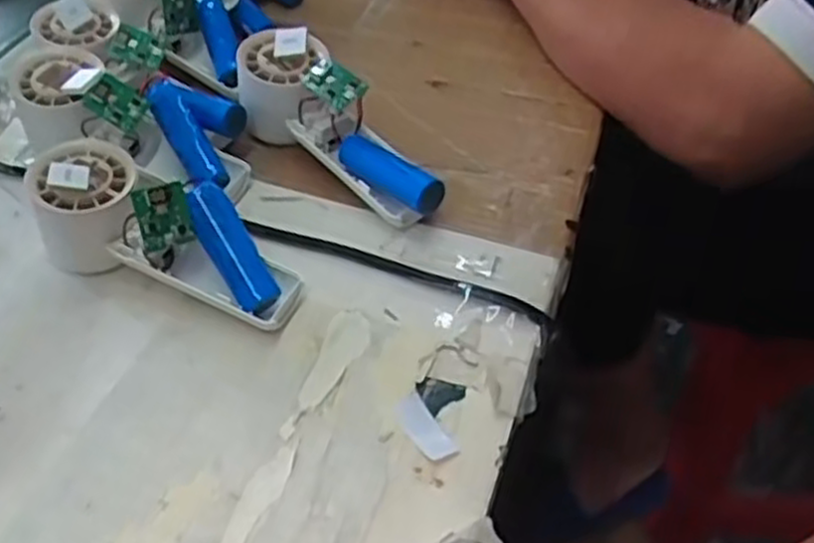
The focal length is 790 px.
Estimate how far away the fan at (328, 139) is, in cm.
48.2
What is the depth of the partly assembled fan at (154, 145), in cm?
49.6
